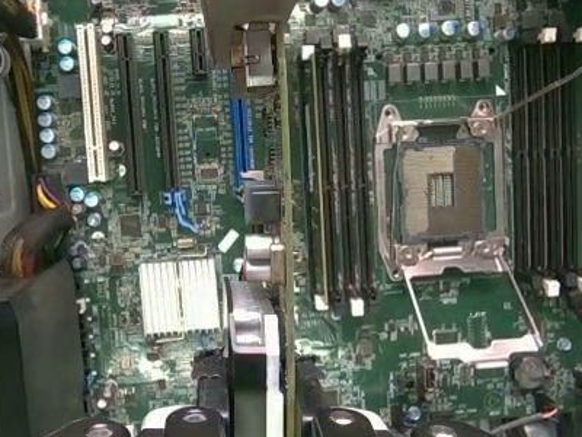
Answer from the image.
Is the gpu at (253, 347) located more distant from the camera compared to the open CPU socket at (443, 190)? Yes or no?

No

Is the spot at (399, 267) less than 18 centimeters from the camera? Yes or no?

No

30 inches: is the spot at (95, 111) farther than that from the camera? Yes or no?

No

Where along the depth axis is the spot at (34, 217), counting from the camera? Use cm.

Approx. 26 centimeters

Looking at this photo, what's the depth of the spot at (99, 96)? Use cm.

Approx. 31 centimeters

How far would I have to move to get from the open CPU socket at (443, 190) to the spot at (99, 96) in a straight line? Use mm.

Approx. 205 millimeters

